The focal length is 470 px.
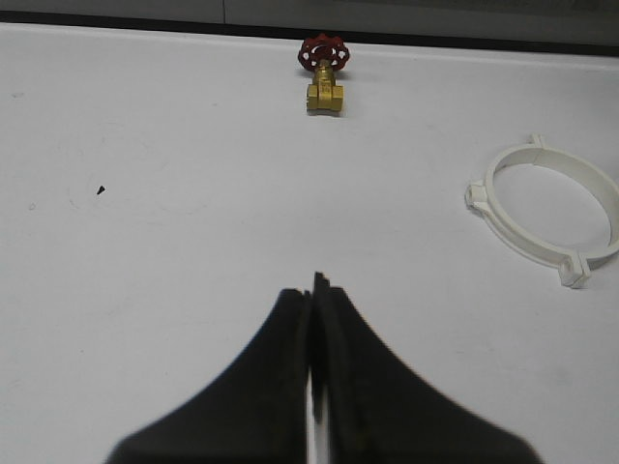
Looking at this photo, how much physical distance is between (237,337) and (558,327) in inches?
9.10

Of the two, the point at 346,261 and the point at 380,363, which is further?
the point at 346,261

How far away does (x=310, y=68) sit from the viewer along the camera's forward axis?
1.620ft

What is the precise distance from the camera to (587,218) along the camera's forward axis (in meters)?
0.41

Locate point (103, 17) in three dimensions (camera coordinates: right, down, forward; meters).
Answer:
(-0.231, -0.216, 0.535)

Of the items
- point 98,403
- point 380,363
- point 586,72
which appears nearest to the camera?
point 380,363

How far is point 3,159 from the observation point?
40.5cm

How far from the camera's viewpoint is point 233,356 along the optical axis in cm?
31.8

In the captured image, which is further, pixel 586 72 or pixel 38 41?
pixel 586 72

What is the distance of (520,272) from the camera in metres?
0.37

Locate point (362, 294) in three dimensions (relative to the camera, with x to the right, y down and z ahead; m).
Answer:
(0.039, 0.062, 0.353)

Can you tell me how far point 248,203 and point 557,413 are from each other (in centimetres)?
26.7

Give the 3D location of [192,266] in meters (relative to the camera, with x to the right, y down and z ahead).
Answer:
(-0.088, 0.042, 0.357)

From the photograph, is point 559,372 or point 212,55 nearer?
point 559,372

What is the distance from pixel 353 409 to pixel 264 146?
38.1 cm

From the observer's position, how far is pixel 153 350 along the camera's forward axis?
0.32 meters

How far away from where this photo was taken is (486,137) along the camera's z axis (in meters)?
0.46

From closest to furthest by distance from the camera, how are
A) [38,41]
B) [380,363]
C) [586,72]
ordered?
1. [380,363]
2. [38,41]
3. [586,72]

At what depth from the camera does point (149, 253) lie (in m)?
0.36

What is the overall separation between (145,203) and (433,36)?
37.5 centimetres

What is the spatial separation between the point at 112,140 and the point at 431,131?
0.977 ft

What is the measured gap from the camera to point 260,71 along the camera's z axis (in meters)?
0.50

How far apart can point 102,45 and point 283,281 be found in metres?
0.34
